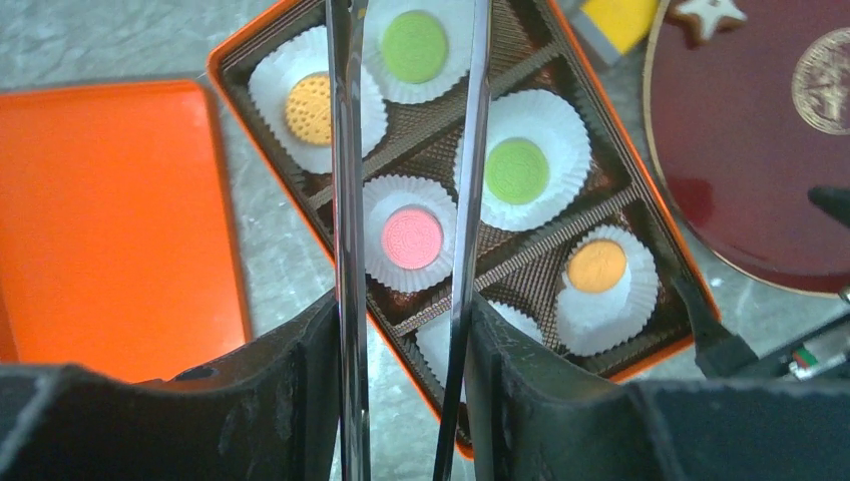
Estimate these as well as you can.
(1) Counting pixel columns from the left edge, does the red plate at x=748, y=144 come before the middle column?
Solution: No
(2) Suppose the orange lid and the pink round swapped positions. From the camera's view, which side of the pink round would the orange lid sit on, left or right?
Solution: Right
(3) For someone being photographed and looking back at this camera, is the red plate at x=748, y=144 on their left or right?
Solution: Left
(4) Would moving the pink round leftward in the camera view bring it horizontally closer to the orange lid?
Solution: Yes
